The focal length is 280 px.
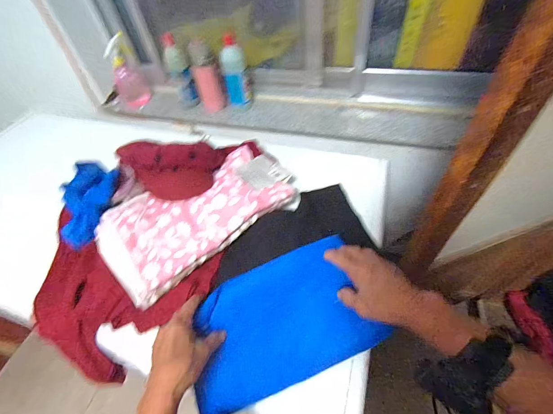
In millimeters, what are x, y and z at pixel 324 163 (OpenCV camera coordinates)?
(111, -102, 643)

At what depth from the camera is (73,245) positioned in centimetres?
48.5

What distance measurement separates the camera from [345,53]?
71.7 cm

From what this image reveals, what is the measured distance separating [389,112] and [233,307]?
0.657 meters

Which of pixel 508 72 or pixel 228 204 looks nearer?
pixel 508 72

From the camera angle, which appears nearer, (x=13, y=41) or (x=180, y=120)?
(x=180, y=120)

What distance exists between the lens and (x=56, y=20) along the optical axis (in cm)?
76.4

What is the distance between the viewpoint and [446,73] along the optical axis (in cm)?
65.6

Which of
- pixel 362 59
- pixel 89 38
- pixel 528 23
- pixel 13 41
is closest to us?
pixel 528 23

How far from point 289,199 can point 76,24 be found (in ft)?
2.746

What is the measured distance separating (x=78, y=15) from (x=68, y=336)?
871 mm

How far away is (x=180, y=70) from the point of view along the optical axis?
781mm

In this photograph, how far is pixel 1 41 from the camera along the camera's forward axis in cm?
106.0

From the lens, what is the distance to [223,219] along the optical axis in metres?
0.475

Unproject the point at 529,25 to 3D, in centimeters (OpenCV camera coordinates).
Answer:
(20.9, -15.0, 22.9)

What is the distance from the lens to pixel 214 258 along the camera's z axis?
465 millimetres

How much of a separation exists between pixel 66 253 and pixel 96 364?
0.194m

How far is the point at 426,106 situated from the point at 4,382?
1.780m

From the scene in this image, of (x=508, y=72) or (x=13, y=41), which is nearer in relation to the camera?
(x=508, y=72)

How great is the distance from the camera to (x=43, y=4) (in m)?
0.733

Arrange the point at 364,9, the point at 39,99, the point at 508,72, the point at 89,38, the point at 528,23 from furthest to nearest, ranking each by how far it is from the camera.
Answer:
1. the point at 39,99
2. the point at 89,38
3. the point at 364,9
4. the point at 508,72
5. the point at 528,23

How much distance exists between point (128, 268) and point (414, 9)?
2.667ft

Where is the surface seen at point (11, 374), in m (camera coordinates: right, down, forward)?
(-1.054, 0.666, 1.103)
